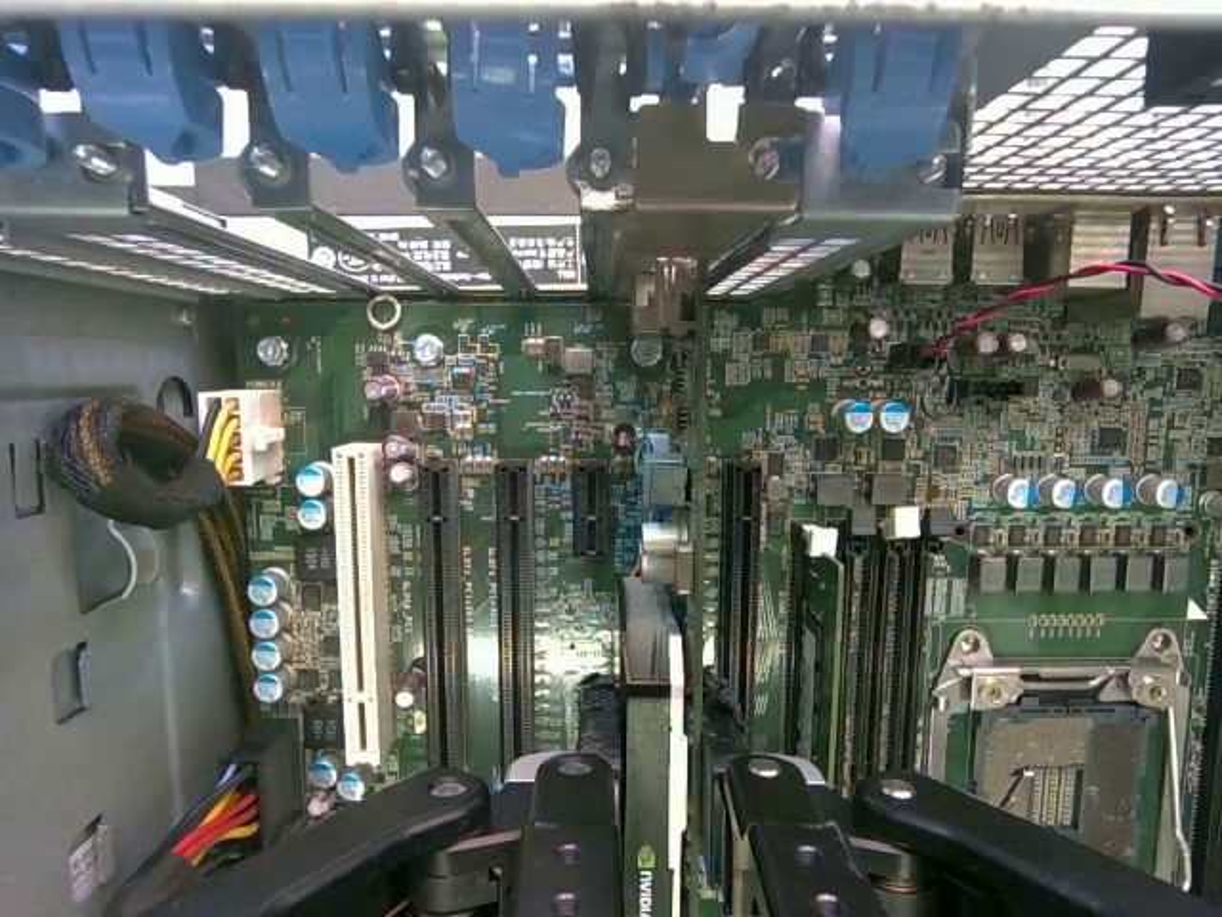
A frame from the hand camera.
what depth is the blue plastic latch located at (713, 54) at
8.1 cm

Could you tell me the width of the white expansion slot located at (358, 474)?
1.3 cm

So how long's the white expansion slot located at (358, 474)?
8.6 cm

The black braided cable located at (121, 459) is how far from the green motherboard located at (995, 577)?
21.3 cm

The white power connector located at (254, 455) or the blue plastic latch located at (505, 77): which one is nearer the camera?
The blue plastic latch

